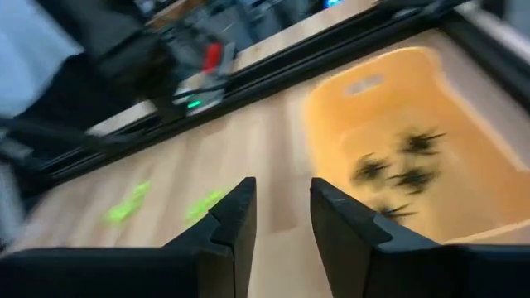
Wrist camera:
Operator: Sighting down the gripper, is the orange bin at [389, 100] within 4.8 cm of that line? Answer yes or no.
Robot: no
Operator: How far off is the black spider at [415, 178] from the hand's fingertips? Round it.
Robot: around 14 cm
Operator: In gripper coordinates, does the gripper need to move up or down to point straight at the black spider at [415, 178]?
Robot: down
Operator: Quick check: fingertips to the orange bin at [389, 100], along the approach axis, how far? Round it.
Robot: around 14 cm
